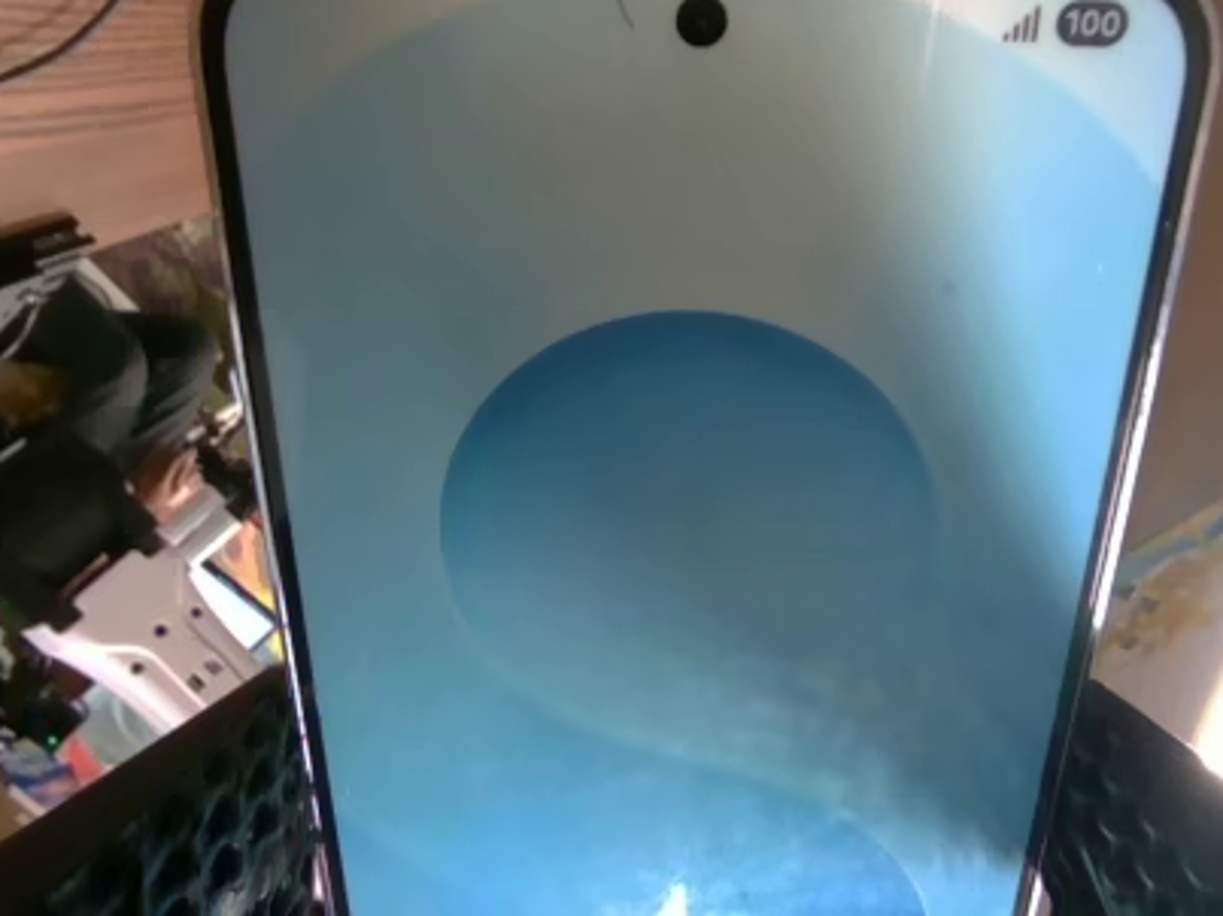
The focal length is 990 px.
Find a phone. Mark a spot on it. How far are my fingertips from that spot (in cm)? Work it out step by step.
Where the fingertips would meet: pixel (674, 720), depth ≈ 9.5 cm
Phone: pixel (705, 204), depth ≈ 7.3 cm
Ahead = object depth - fingertip depth = 7.3 - 9.5 = -2.2 cm
Right of the fingertips ≈ 0.3 cm
Down from the fingertips ≈ -4.6 cm
Distance = √(ahead² + right² + down²) = √((-2.2)² + 0.3² + (-4.6)²) = 5.1 cm
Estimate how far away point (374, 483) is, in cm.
8.0
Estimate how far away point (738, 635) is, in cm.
8.6
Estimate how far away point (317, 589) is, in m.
0.083
